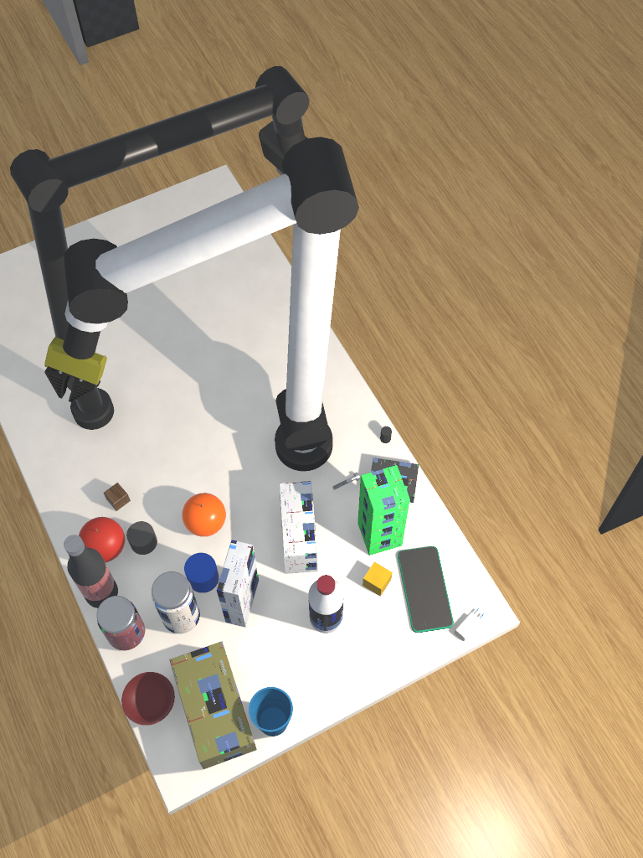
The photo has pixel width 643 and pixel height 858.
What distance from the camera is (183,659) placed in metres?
1.71

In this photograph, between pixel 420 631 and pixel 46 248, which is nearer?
pixel 46 248

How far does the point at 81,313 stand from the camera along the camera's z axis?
1478mm

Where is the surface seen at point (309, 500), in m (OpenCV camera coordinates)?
(-0.022, 0.127, 1.819)

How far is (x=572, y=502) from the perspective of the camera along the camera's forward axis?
2579 mm

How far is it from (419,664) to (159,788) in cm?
47.8

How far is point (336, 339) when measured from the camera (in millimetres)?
2083

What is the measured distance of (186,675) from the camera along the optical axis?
1694 millimetres

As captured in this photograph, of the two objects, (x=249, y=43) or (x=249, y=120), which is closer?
(x=249, y=120)

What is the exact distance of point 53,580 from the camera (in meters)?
2.49

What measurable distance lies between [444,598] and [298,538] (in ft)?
0.92

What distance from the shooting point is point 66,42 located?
3375 millimetres

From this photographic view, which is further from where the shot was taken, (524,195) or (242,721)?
(524,195)

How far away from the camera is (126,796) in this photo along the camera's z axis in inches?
88.58

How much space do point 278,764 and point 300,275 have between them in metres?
1.27

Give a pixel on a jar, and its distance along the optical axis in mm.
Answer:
[175,602], 1671 mm

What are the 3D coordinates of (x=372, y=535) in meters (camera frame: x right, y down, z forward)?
(0.088, 0.186, 1.779)

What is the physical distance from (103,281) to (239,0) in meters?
2.37
